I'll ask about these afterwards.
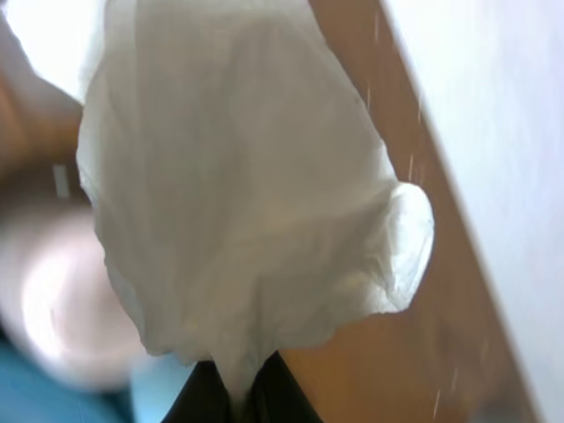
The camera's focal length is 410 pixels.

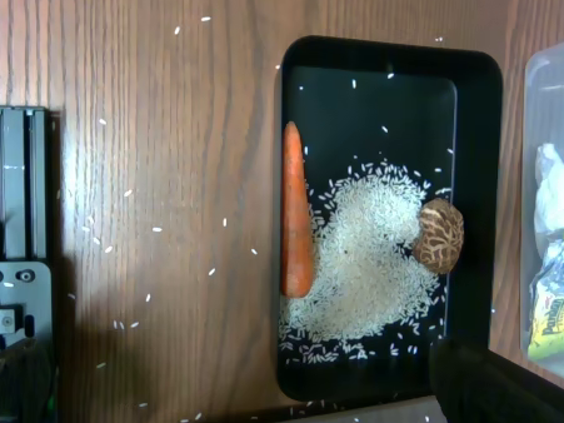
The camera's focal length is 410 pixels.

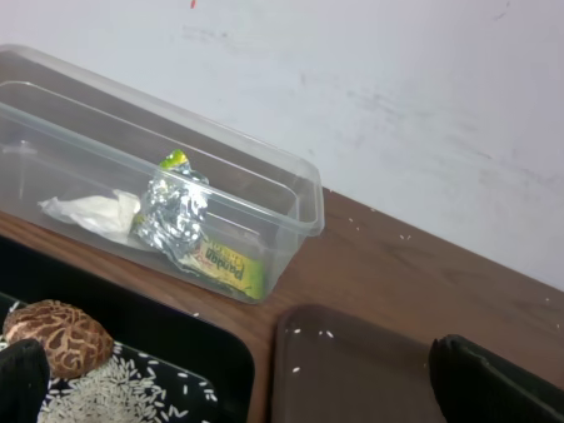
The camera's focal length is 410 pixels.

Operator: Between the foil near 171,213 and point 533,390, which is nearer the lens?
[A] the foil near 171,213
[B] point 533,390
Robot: [B] point 533,390
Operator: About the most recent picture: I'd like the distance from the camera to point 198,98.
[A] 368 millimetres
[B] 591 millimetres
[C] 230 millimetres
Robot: [B] 591 millimetres
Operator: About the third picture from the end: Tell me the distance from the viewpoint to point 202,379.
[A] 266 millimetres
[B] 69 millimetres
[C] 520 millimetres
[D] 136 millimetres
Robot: [B] 69 millimetres
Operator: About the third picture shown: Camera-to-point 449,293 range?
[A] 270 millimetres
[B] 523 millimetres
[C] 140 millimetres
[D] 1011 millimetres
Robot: [B] 523 millimetres
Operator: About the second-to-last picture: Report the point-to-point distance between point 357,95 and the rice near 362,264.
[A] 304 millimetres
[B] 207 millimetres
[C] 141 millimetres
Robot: [C] 141 millimetres
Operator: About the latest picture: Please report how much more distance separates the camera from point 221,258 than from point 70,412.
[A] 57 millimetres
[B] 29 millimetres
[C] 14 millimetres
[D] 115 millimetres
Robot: [D] 115 millimetres
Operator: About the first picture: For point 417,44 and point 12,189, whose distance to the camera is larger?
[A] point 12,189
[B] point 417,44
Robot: [B] point 417,44
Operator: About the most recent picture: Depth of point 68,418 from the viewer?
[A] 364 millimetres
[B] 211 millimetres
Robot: [B] 211 millimetres
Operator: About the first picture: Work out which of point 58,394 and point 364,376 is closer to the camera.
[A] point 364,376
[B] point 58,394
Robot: [B] point 58,394
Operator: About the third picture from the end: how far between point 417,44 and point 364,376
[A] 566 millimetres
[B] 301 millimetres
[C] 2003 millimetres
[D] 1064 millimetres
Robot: [B] 301 millimetres
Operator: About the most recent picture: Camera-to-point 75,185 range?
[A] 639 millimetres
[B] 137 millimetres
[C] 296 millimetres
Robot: [C] 296 millimetres
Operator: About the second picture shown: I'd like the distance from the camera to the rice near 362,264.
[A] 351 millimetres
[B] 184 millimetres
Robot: [A] 351 millimetres
